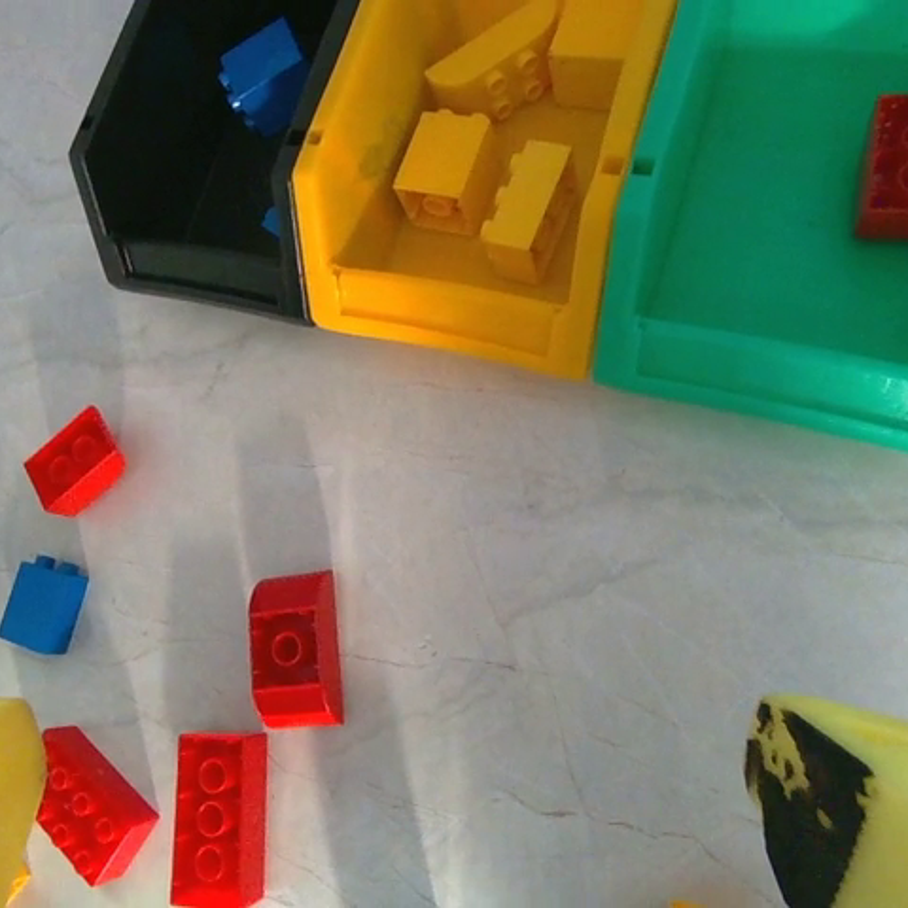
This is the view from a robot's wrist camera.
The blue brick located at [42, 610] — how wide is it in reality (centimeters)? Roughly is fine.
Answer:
3
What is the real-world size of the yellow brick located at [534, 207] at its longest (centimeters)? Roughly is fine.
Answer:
6
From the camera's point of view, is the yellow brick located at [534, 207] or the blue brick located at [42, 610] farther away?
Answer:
blue brick
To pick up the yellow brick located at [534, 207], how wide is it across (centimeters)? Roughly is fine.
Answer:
3
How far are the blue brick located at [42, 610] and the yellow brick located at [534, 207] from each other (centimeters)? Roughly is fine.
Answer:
29
